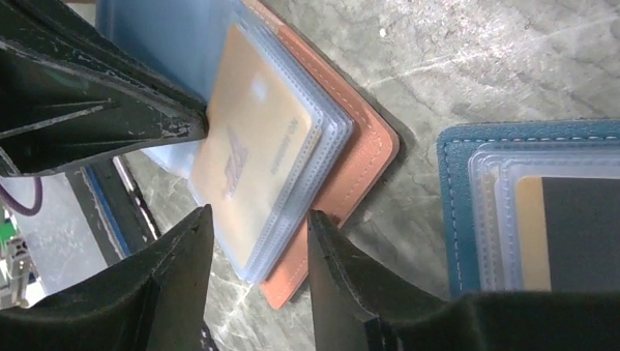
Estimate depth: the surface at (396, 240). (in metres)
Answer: Close to 0.145 m.
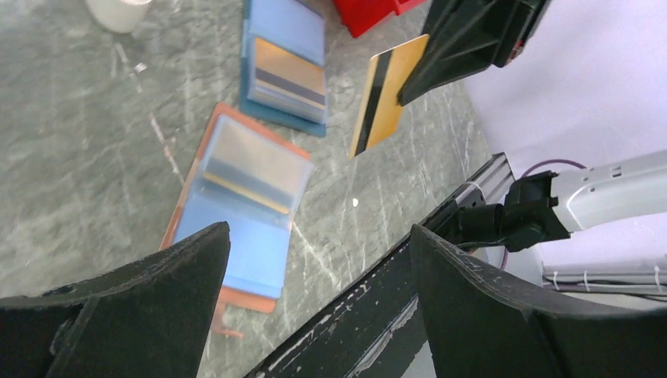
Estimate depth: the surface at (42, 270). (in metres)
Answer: Close to 0.201 m.
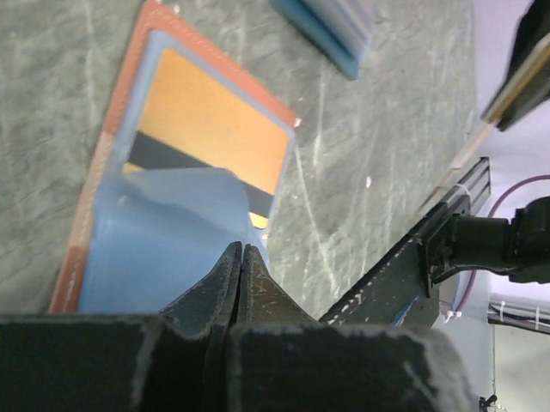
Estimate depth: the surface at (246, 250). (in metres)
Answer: Close to 0.134 m.
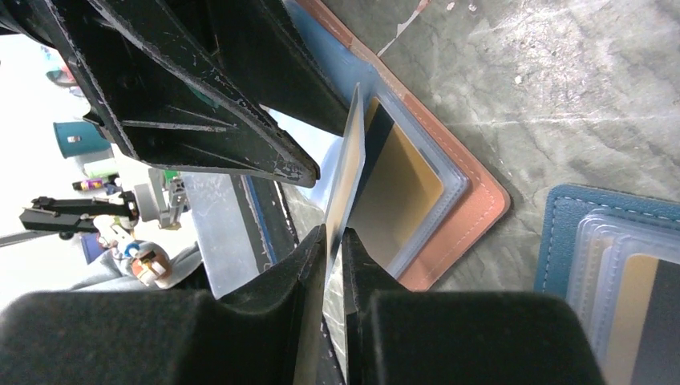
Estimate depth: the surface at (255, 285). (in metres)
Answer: Close to 0.083 m.
